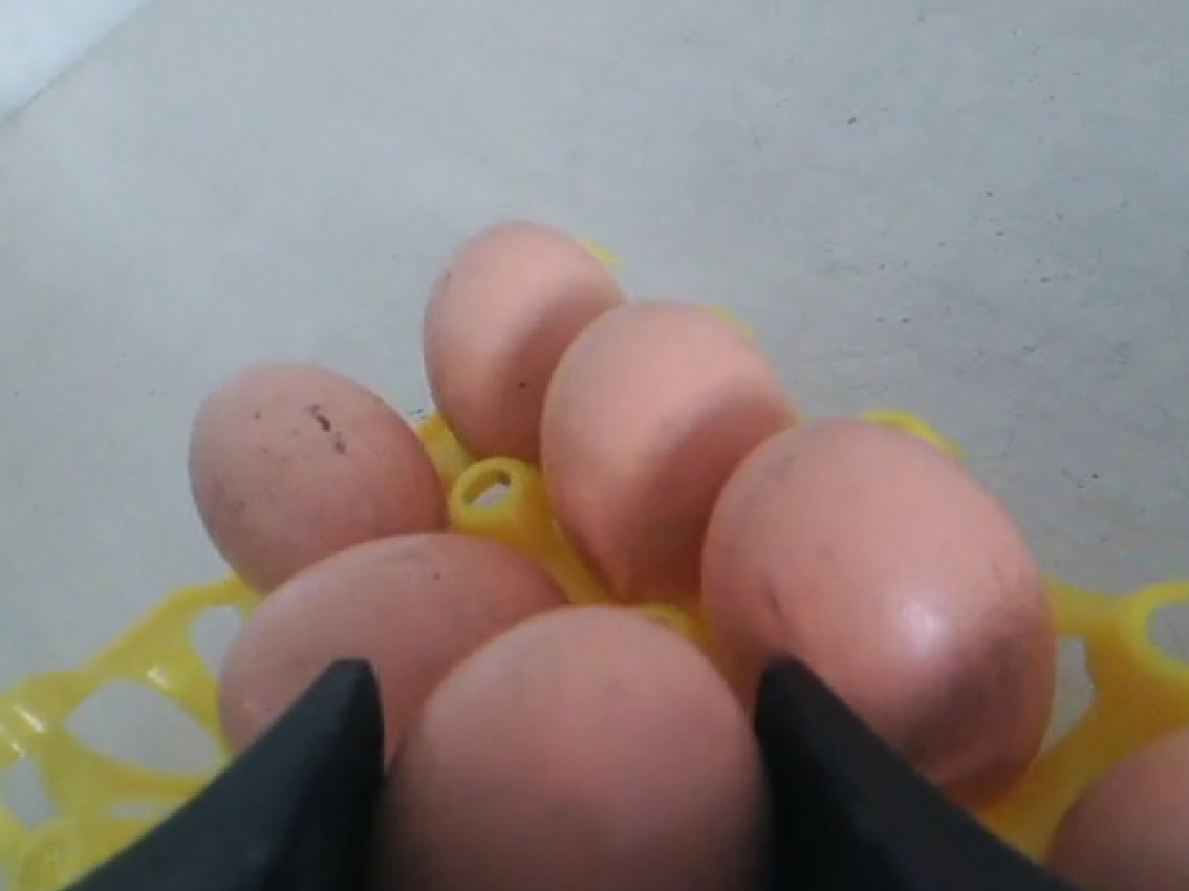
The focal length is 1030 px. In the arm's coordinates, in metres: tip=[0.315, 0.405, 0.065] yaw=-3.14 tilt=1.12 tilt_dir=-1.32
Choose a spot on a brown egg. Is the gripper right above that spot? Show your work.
Brown egg: pixel (569, 808)
Where the gripper would land: (571, 734)
Error right in the picture ≈ 0.011 m
Error up in the picture ≈ -0.019 m
Picture right, in the arm's axes = (cos(yaw), sin(yaw)) = (cos(-3.14), sin(-3.14)) = (-1.000, -0.002)
Picture up, in the arm's axes = (-sin(yaw), cos(yaw)) = (0.002, -1.000)
Move = error right × picture right + error up × picture up = 0.011 × (-1.000, -0.002) + (-0.019) × (0.002, -1.000) = (-0.011, 0.019) m
New position = tip + move = (0.315, 0.405) + (-0.011, 0.019) = (0.304, 0.424) m
Length of the move = √((-0.011)² + 0.019²) = 0.022 m
Lined up (within 0.02 m)? 0.022 ≥ 0.02, so no
